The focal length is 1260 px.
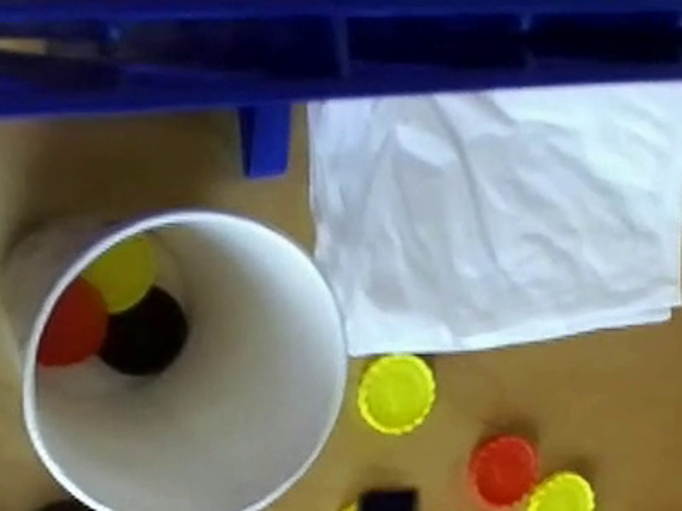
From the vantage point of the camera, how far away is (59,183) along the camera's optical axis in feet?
1.449

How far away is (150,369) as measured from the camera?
1.463 ft

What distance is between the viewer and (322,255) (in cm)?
48.0

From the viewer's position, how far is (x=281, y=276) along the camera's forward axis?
0.381 m

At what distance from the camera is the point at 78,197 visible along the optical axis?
445mm

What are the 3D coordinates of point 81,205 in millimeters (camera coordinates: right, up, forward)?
(-85, 16, 446)

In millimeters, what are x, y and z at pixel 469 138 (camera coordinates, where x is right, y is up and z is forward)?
(50, 45, 494)

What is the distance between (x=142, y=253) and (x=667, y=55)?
238mm

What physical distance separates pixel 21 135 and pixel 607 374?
0.872ft

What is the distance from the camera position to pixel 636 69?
229 millimetres

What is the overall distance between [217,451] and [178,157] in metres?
0.116

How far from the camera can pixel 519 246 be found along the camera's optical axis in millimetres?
509

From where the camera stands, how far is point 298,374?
1.260 ft

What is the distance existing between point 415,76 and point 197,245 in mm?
229

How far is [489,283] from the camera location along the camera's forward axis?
0.505 metres

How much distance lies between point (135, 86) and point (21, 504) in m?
0.276

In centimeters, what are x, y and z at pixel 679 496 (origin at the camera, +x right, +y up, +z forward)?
(16.2, -11.6, 58.4)

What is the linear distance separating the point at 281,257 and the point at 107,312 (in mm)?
86
